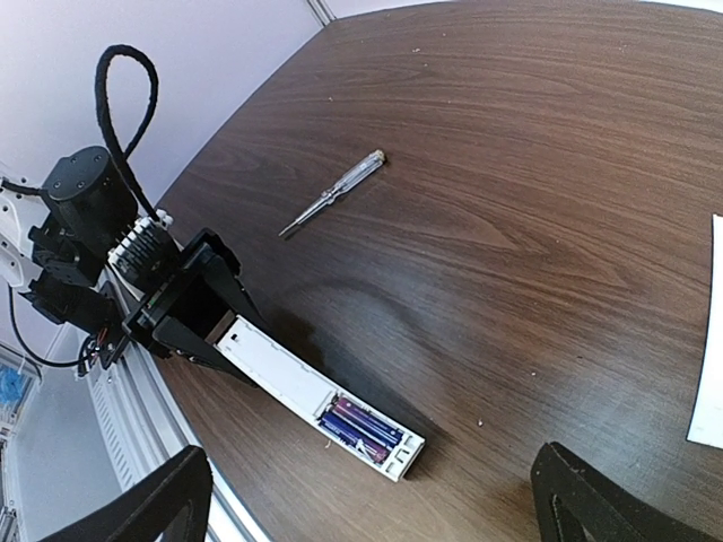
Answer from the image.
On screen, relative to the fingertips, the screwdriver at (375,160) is higher.
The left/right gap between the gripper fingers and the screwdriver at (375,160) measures 0.6 cm right.
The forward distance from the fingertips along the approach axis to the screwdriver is 31.4 cm.
